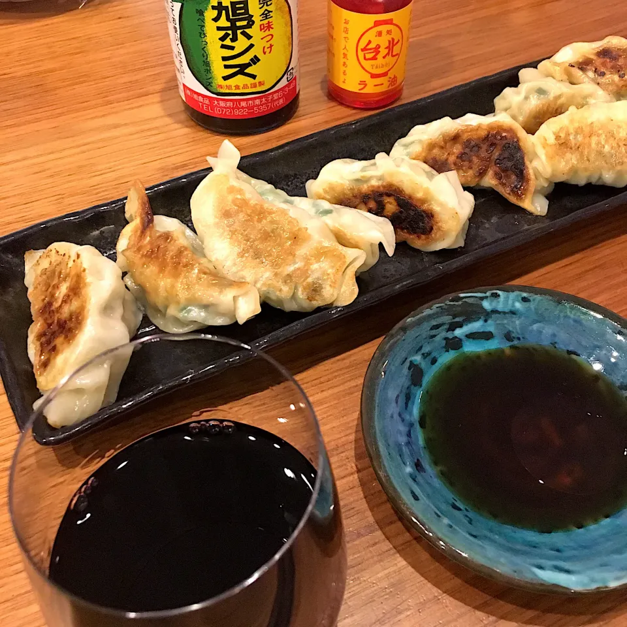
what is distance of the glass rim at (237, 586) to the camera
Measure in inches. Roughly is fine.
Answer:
about 7 inches
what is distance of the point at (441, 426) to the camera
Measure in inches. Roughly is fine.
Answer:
about 10 inches
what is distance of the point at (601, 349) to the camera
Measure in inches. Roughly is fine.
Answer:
about 10 inches
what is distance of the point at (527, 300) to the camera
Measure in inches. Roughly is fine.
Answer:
about 11 inches
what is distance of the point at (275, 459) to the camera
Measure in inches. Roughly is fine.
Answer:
about 8 inches
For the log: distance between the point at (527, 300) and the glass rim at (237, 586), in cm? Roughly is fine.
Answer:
about 13 centimeters
